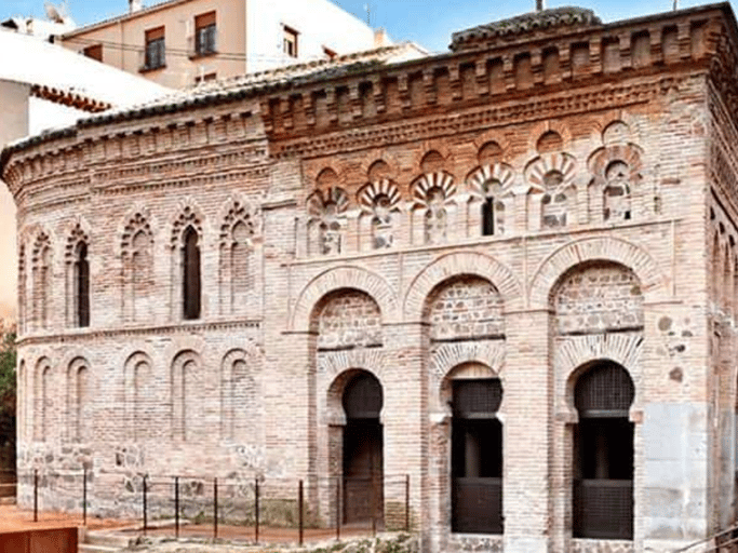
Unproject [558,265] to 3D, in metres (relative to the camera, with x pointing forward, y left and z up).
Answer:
(17.12, -2.70, 0.16)

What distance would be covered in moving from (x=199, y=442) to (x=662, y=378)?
8113 mm

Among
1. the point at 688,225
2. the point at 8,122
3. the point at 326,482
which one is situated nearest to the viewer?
the point at 688,225

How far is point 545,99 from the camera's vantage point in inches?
684

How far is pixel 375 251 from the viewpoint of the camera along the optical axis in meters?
18.8

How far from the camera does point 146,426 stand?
68.7 ft

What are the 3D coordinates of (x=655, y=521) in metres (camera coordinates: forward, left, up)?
(16.05, -3.83, -3.27)

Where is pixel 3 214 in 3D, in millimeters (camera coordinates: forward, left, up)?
(30133, 9211, 1567)

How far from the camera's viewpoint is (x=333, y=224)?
19.4 metres

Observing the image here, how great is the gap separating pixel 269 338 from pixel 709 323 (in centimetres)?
712

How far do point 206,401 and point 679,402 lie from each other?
8.11 m

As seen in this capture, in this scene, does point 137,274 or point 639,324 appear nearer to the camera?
point 639,324

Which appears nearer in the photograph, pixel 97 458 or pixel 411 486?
pixel 411 486

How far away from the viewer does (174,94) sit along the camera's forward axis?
24931 mm

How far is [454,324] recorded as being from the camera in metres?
18.1

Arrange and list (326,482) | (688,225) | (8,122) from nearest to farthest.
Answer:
1. (688,225)
2. (326,482)
3. (8,122)

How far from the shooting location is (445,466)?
1815 centimetres

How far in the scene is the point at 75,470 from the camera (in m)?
21.9

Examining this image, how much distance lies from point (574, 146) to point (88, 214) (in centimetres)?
950

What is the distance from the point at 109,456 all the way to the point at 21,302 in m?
4.51

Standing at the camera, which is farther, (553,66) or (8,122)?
(8,122)

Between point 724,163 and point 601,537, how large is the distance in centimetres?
580

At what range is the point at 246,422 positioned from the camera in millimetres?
19810
